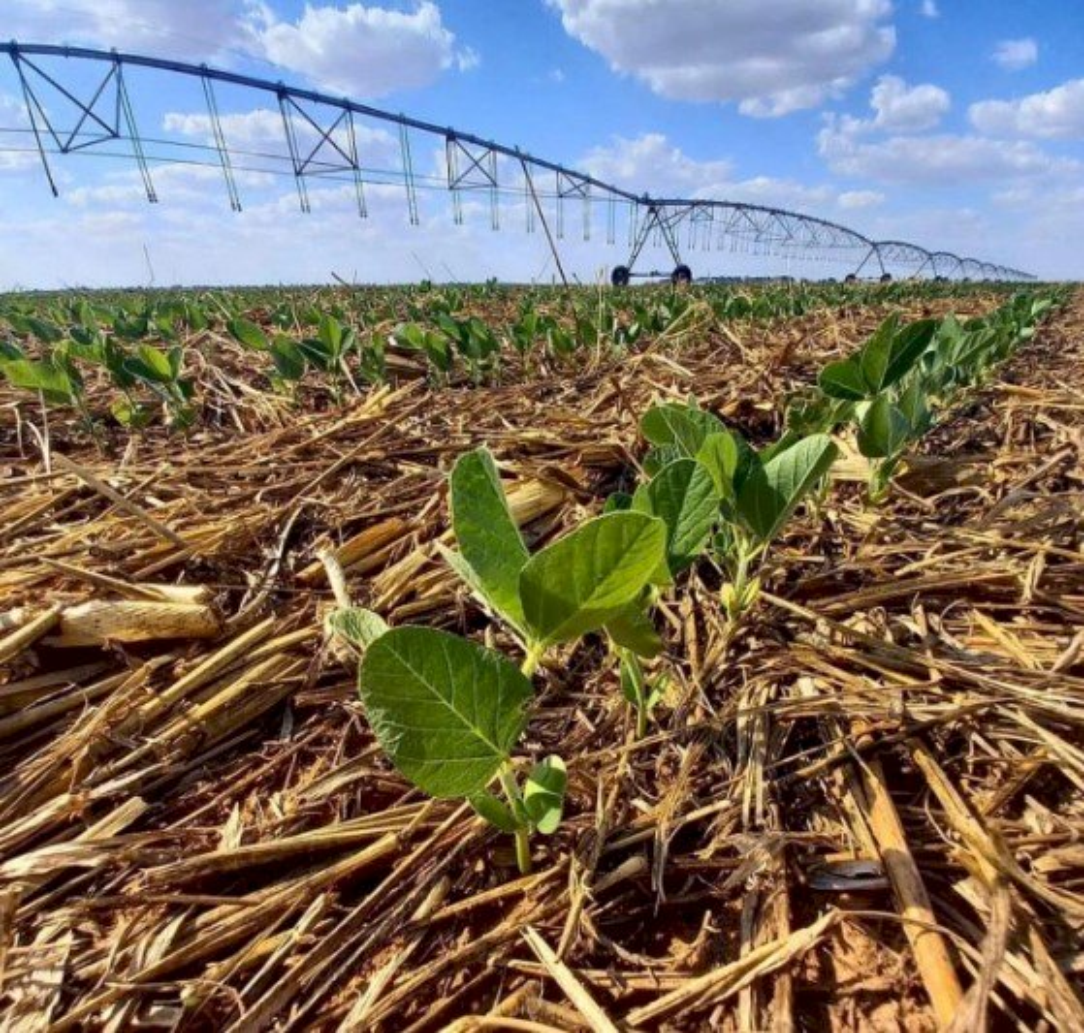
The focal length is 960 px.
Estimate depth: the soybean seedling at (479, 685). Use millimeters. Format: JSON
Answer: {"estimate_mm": 247}
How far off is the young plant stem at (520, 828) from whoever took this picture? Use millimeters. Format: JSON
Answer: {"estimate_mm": 275}
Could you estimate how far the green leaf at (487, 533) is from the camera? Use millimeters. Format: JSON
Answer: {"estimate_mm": 264}
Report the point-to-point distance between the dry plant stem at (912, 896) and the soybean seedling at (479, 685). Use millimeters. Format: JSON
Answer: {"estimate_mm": 132}
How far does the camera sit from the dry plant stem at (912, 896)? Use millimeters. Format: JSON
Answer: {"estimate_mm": 261}
